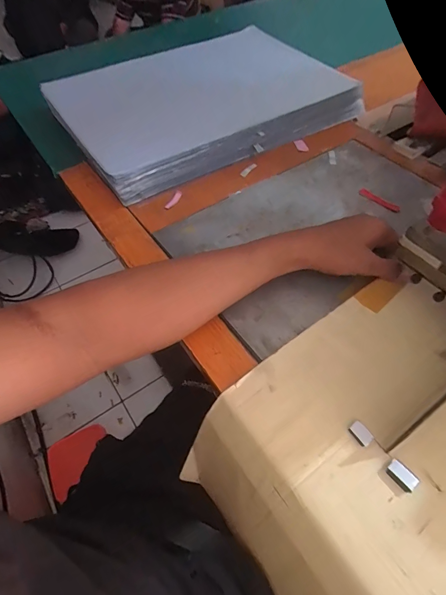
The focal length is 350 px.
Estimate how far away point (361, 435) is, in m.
0.31
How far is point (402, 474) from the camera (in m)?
0.29
